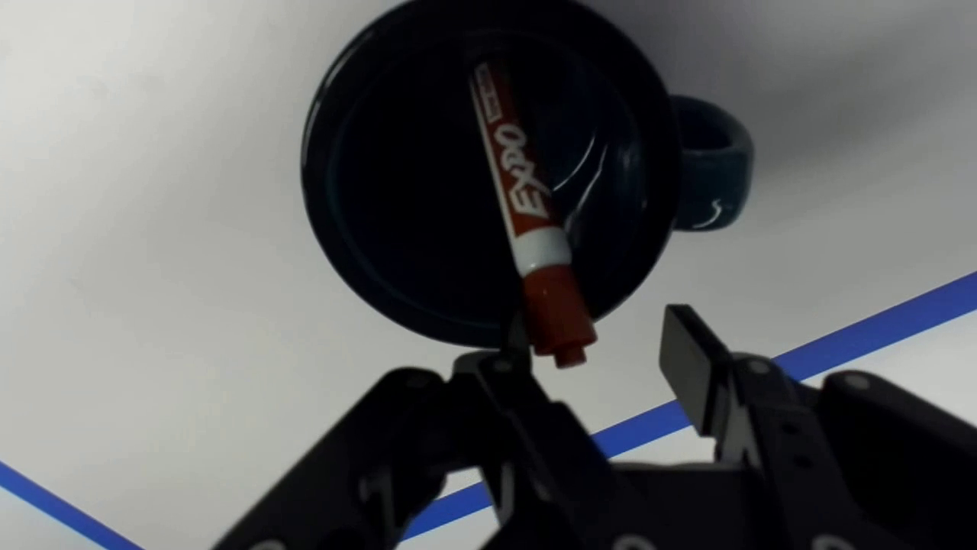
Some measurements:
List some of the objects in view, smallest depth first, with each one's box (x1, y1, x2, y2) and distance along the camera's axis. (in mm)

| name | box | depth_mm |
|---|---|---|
| red expo marker | [469, 60, 597, 368] | 152 |
| dark blue mug | [301, 0, 753, 347] | 188 |

